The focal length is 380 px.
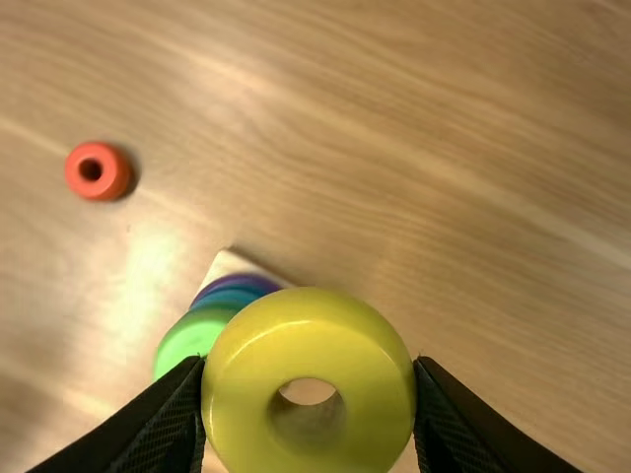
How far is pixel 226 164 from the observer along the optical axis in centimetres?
28.7

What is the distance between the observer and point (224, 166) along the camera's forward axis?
0.29 metres

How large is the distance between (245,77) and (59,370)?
26.1 cm

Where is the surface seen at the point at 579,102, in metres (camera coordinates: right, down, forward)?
(0.208, -0.104, 0.292)

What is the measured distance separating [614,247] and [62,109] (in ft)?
1.43

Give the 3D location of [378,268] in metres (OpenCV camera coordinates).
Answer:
(0.052, 0.023, 0.289)

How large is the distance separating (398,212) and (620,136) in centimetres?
18.3

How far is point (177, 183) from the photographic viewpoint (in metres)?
0.29

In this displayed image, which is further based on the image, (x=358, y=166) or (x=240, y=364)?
(x=358, y=166)

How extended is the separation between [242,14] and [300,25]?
45 millimetres

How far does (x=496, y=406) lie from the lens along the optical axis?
0.29m

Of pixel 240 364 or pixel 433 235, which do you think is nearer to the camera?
pixel 240 364

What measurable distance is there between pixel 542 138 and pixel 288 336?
299mm

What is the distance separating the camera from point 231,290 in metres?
0.22

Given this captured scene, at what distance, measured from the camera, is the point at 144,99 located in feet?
0.94

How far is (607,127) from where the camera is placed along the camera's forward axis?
29.2cm

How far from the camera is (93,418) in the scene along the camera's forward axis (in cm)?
28.5

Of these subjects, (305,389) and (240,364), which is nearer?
(240,364)

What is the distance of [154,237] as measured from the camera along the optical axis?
286mm

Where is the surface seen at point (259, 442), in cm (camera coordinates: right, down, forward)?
(-1.0, 4.3, 8.0)

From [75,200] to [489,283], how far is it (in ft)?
1.05
